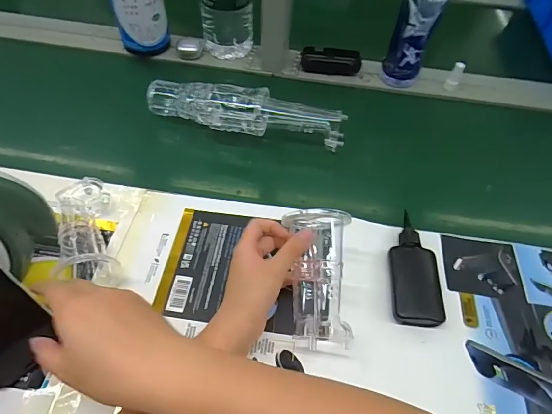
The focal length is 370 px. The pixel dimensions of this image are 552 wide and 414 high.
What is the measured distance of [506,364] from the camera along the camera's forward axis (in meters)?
0.392

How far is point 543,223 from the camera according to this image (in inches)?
24.61

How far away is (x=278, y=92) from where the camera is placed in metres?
0.717

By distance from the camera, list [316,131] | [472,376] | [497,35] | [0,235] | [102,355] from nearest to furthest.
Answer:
[102,355]
[0,235]
[472,376]
[316,131]
[497,35]

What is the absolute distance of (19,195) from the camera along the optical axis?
33.2 centimetres

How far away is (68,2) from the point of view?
2.082m

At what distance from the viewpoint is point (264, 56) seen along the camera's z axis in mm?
655

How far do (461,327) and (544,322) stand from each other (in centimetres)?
10.4

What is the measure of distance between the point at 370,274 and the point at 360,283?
0.63 inches

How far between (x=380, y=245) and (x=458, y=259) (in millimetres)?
103

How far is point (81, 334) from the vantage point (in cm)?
24.9

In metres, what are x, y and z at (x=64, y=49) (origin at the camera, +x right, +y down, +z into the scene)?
(-0.388, -0.290, 0.673)

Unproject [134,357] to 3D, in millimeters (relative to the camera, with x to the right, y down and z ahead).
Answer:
(-96, 102, 249)

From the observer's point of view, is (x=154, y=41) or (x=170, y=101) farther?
(x=154, y=41)

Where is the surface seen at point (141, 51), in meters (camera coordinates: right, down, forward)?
(-0.243, -0.281, 0.663)

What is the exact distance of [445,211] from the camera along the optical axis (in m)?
0.759

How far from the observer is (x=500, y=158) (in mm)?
664

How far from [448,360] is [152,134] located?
619 mm

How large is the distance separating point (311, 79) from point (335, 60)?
0.184 feet

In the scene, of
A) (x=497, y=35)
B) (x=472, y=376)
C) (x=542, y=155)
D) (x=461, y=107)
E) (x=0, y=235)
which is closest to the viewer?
(x=0, y=235)

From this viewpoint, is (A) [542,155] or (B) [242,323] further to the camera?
(A) [542,155]

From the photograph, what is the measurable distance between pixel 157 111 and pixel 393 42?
0.416 metres
